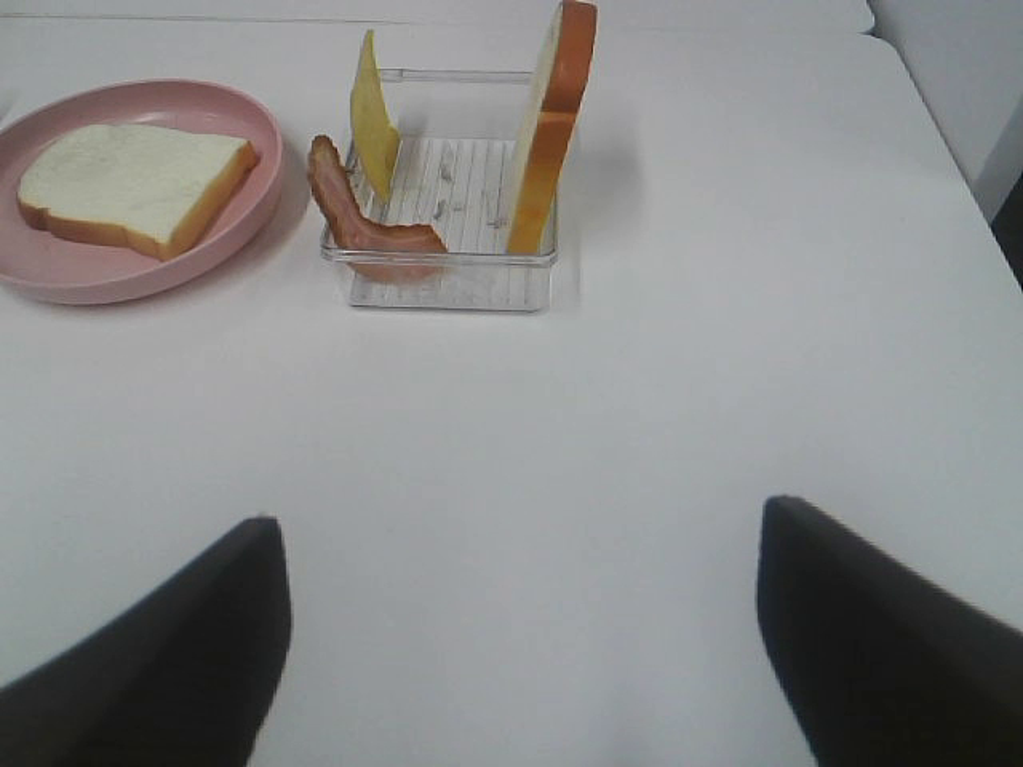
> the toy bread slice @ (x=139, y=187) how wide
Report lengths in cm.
13.0 cm
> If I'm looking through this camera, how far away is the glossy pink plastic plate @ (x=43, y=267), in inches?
19.3 in
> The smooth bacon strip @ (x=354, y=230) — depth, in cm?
44.9 cm
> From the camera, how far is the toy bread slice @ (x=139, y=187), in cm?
50.5 cm
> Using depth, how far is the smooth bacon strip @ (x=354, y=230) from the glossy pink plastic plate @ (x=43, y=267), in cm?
20.0 cm
